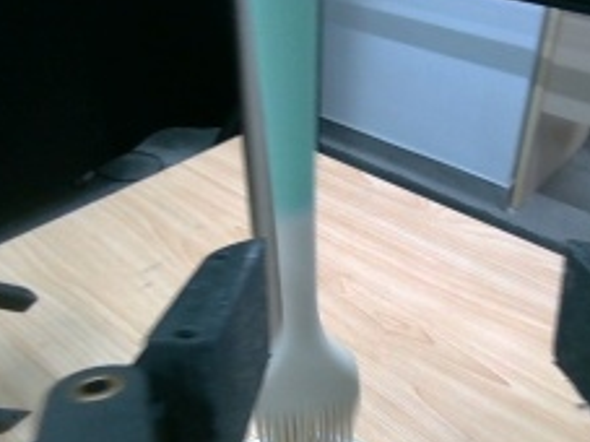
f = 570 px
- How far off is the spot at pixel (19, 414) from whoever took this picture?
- 0.385 meters
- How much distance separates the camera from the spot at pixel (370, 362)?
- 0.456 meters
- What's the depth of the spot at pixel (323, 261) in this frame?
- 0.569 meters
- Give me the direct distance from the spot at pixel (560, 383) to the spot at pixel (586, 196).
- 1.493 meters
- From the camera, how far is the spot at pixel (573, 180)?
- 1.788 meters
